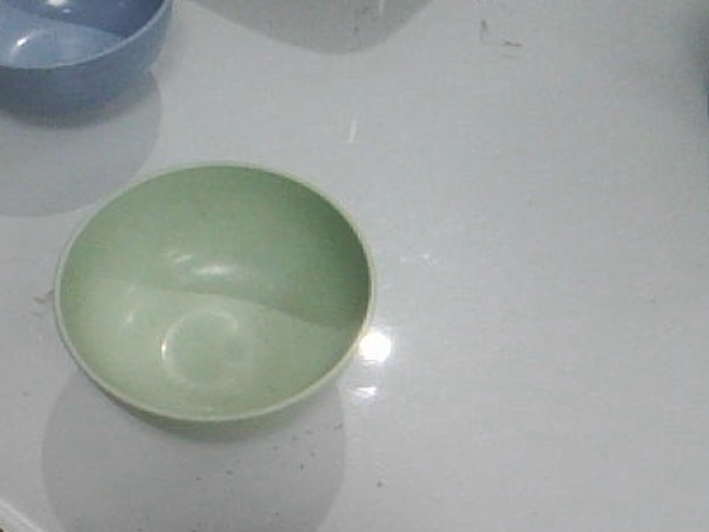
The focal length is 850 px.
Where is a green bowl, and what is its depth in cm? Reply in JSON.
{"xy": [214, 291], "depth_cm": 40.4}
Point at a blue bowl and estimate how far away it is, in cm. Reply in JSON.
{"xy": [73, 64], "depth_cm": 42.3}
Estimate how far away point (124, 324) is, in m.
0.384
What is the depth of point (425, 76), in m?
0.499
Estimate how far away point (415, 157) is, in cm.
46.6
